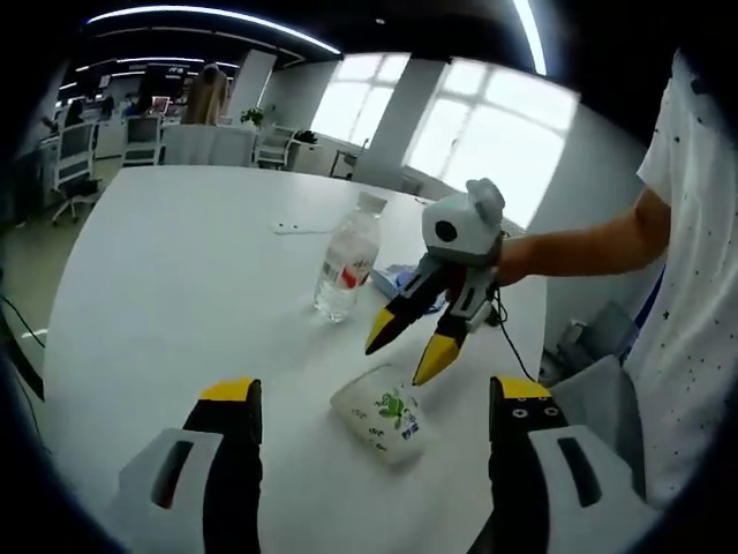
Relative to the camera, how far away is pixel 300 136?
10.126 ft

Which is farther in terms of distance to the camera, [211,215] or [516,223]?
[516,223]

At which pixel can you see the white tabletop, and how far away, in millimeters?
[173, 289], 239 millimeters

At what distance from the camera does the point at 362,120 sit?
3.298 m

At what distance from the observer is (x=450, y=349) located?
0.194 metres

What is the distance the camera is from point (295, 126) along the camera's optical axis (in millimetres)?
4249

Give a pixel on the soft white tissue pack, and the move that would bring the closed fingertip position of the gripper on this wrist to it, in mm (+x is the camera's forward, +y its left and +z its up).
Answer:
(383, 423), offset (46, -9, -69)

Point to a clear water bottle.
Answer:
(348, 261)

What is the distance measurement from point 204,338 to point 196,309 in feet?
0.156

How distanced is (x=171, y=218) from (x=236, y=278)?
25.0 cm

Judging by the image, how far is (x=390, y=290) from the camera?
0.423m

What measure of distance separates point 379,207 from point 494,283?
14.7cm

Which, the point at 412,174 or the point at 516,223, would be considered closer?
the point at 516,223

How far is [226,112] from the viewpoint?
380.5 cm

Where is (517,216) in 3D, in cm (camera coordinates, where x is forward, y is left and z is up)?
(219.1, -148.5, 61.2)

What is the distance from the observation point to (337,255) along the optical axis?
0.277 metres

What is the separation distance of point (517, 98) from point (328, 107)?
130.42 inches

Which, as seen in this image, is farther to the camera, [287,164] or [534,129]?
[287,164]

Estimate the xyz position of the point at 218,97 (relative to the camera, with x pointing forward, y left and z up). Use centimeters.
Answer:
(151.5, 154.3, 173.5)

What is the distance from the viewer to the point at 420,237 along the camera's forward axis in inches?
33.27
